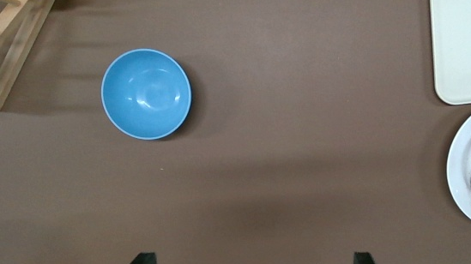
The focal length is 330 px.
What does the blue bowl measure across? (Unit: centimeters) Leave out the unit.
13

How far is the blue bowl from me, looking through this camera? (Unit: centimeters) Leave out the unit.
53

